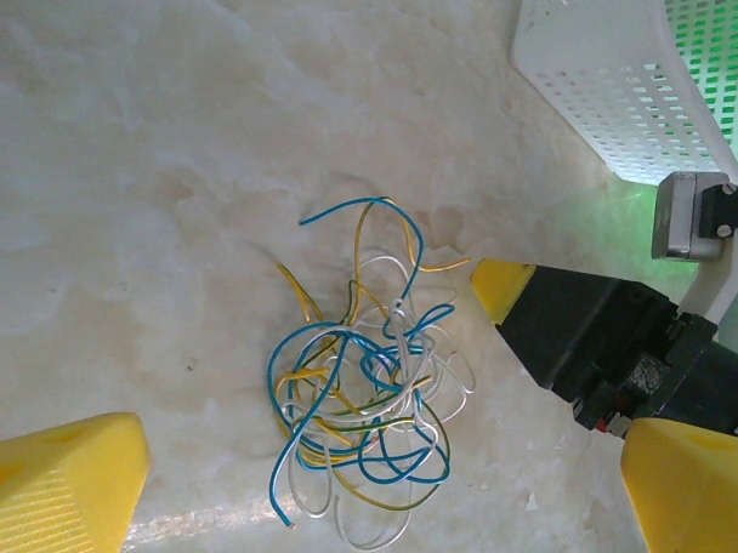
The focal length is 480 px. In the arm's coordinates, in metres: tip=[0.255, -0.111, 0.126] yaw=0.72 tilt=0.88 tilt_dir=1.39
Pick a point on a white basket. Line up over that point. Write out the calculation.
White basket: pixel (597, 43)
Going straight down, the gripper lands at: (173, 365)
Gap right in the picture ≈ 0.193 m
Gap up in the picture ≈ 0.163 m
Picture right, in the arm's axes = (cos(yaw), sin(yaw)) = (cos(0.72), sin(0.72)) = (0.752, 0.659)
Picture up, in the arm's axes = (-sin(yaw), cos(yaw)) = (-0.659, 0.752)
Move = gap right · picture right + gap up · picture up = 0.193 · (0.752, 0.659) + 0.163 · (-0.659, 0.752) = (0.038, 0.250) m
Goal = tip + move = (0.255, -0.111) + (0.038, 0.250) = (0.293, 0.139) m
Length of the move = √(0.038² + 0.250²) = 0.253 m
Lined up before moving (within 0.02 m)? 0.253 ≥ 0.02, so no
